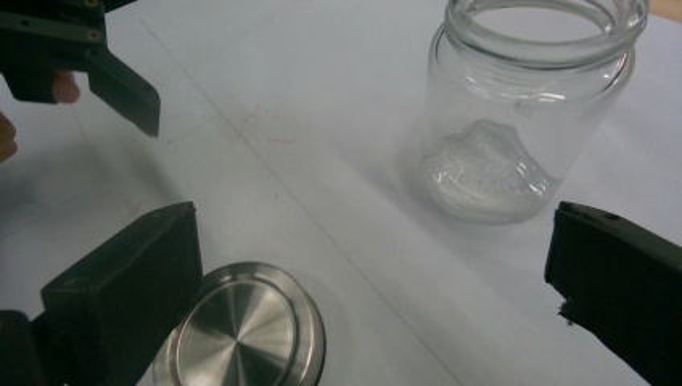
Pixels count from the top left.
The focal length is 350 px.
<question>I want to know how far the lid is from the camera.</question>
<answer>151mm</answer>
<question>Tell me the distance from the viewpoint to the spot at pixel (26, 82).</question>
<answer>152mm</answer>
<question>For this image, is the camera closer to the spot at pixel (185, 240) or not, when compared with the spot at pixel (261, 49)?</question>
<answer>Yes</answer>
